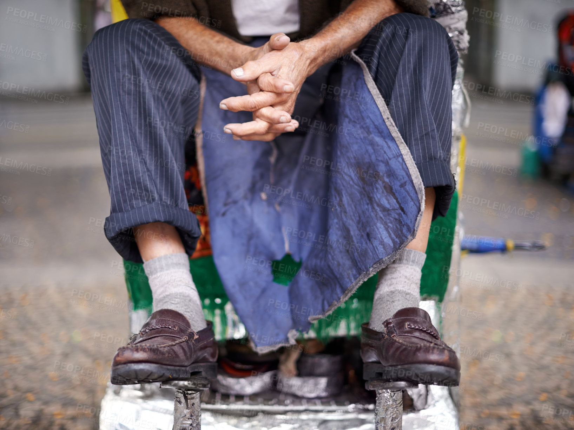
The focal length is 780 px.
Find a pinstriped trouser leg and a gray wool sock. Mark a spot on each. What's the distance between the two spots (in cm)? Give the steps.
Pinstriped trouser leg: pixel (143, 127), depth ≈ 142.7 cm
Gray wool sock: pixel (397, 287), depth ≈ 140.7 cm
Difference in the image plane ≈ 54.4 cm
Depth difference = 142.7 - 140.7 = 2.0 cm
Distance = √(difference in the image plane² + depth difference²) = √(54.4² + 2.0²) = 54.4 cm
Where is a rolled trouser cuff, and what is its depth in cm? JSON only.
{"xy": [147, 215], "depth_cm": 136.9}
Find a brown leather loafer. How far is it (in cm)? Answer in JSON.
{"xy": [165, 352], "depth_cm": 128.1}
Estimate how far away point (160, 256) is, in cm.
144.0
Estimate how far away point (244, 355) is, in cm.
171.9
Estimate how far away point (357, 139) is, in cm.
148.0
